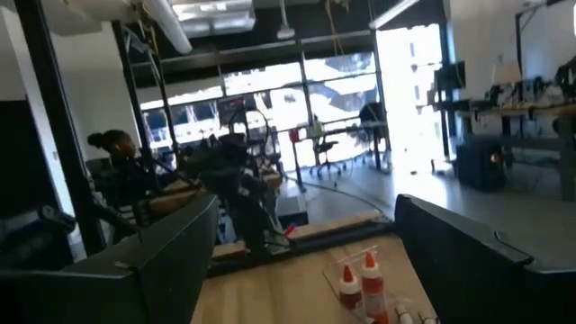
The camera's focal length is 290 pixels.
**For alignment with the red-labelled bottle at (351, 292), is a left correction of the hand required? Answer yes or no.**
no

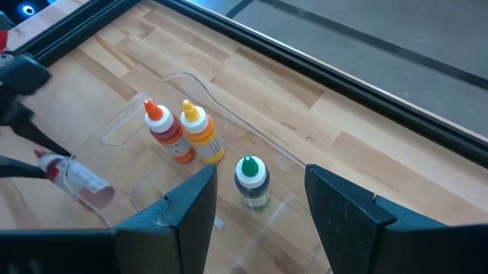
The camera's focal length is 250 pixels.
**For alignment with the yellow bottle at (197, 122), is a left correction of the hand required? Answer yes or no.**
yes

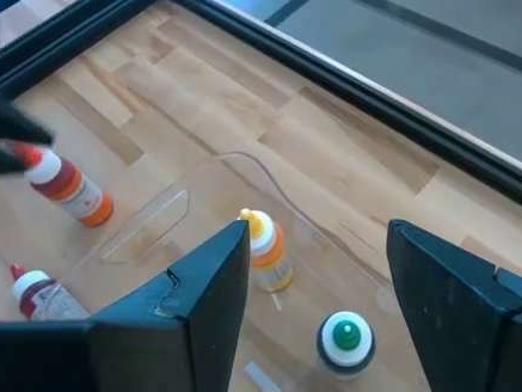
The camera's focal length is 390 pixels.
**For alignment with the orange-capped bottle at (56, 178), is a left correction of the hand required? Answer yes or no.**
yes

